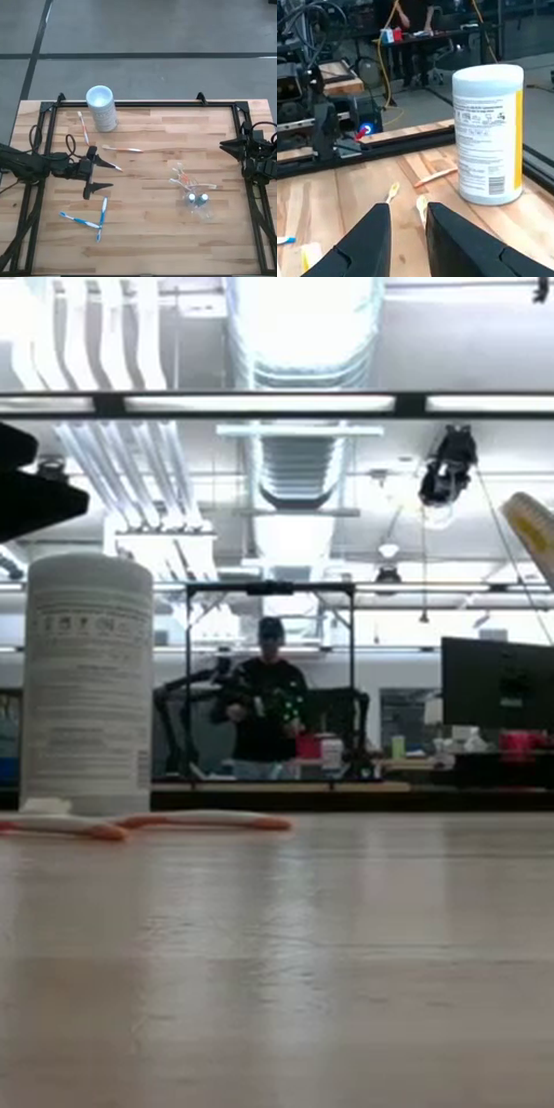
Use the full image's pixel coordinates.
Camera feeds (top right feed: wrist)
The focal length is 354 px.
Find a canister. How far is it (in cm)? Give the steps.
Location: (488, 133)
Opposite edges: (456, 134), (523, 134)
Apparent size = 523 - 456 = 67 px
Physical size ≈ 10.3 cm
Depth = focal length · physical size / apparent size = 354 · 10.3 / 67 = 54.4 cm
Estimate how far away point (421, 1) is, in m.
4.143
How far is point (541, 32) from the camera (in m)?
4.866
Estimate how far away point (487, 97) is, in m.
0.513
